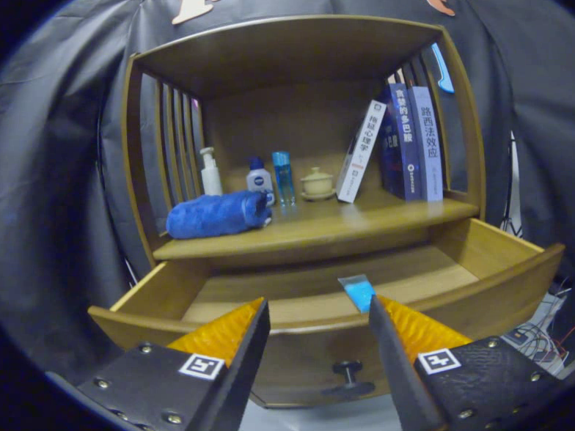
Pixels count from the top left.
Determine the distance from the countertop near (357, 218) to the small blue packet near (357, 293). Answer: ~13.4 centimeters
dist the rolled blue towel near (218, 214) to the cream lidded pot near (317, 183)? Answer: ~26.1 centimeters
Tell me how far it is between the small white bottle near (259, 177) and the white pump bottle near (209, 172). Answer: ~12.4 centimeters
